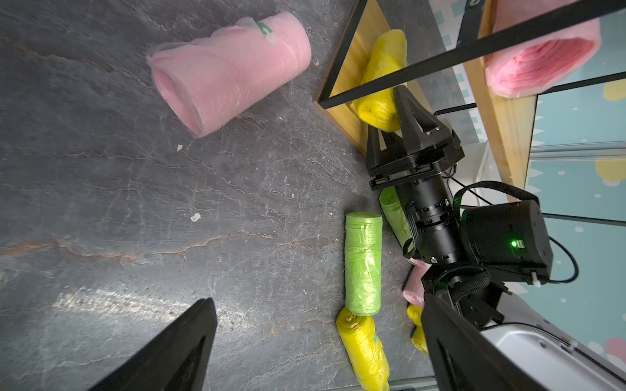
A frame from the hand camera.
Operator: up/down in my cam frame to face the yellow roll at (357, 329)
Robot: Camera frame says down.
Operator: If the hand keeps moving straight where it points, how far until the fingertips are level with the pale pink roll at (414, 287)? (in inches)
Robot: 10 inches or so.
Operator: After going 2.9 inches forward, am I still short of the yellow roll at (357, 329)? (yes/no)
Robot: Yes
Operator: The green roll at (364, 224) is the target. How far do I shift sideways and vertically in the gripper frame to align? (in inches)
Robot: The in-plane displacement from the gripper axis to the green roll at (364, 224) amounts to 3 inches to the right and 3 inches down.
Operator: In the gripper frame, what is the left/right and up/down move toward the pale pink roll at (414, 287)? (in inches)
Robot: The sideways and vertical offset from the gripper's axis to the pale pink roll at (414, 287) is 8 inches to the right and 11 inches down.
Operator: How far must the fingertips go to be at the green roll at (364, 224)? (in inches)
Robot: roughly 8 inches
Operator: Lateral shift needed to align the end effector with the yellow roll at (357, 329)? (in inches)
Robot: 2 inches to the right to line up with the yellow roll at (357, 329).
